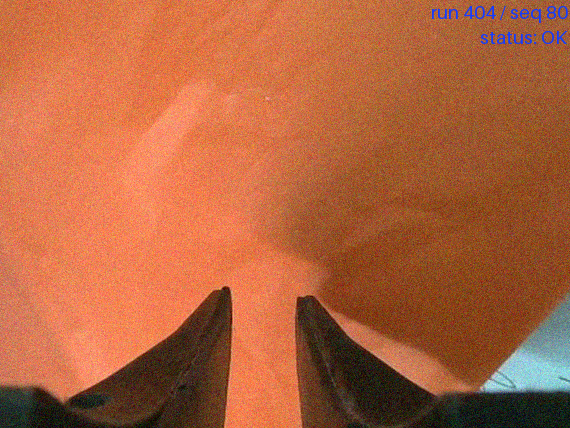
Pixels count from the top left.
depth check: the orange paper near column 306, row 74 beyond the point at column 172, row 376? yes
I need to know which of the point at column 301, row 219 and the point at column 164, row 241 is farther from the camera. the point at column 164, row 241
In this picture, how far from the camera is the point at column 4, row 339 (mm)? 286 mm
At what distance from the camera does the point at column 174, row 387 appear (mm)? 80 mm
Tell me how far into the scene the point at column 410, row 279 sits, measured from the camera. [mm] 136 mm
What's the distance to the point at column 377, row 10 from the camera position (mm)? 121 mm
